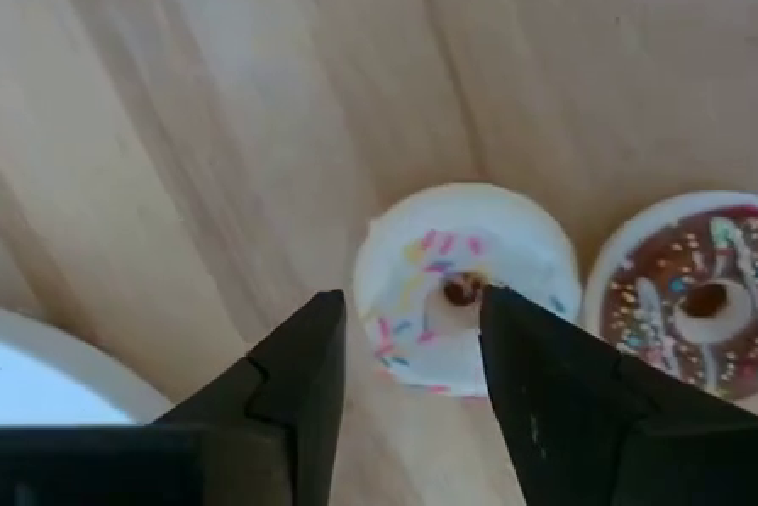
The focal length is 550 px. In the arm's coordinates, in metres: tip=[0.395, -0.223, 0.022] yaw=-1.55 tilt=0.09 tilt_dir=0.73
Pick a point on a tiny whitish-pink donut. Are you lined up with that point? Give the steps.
Tiny whitish-pink donut: pixel (463, 289)
Going straight down, the gripper lands at: (407, 290)
Gap right in the picture ≈ 0.012 m
Gap up in the picture ≈ -0.001 m
Picture right, in the arm's axes = (cos(yaw), sin(yaw)) = (cos(-1.55), sin(-1.55)) = (0.021, -1.000)
Picture up, in the arm's axes = (-sin(yaw), cos(yaw)) = (1.000, 0.021)
Move = gap right × picture right + gap up × picture up = 0.012 × (0.021, -1.000) + (-0.001) × (1.000, 0.021) = (-0.001, -0.012) m
Target = tip + move = (0.395, -0.223) + (-0.001, -0.012) = (0.394, -0.235) m
Distance to move = √((-0.001)² + (-0.012)²) = 0.012 m
Lined up (within 0.02 m)? 0.012 < 0.02, so yes
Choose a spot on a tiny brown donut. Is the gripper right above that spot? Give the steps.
Tiny brown donut: pixel (713, 297)
Going straight down, the gripper lands at: (407, 290)
Gap right in the picture ≈ 0.065 m
Gap up in the picture ≈ -0.002 m
Picture right, in the arm's axes = (cos(yaw), sin(yaw)) = (cos(-1.55), sin(-1.55)) = (0.021, -1.000)
Picture up, in the arm's axes = (-sin(yaw), cos(yaw)) = (1.000, 0.021)
Move = gap right × picture right + gap up × picture up = 0.065 × (0.021, -1.000) + (-0.002) × (1.000, 0.021) = (-0.001, -0.065) m
Target = tip + move = (0.395, -0.223) + (-0.001, -0.065) = (0.394, -0.288) m
Distance to move = √((-0.001)² + (-0.065)²) = 0.065 m
Lined up (within 0.02 m)? 0.065 ≥ 0.02, so no
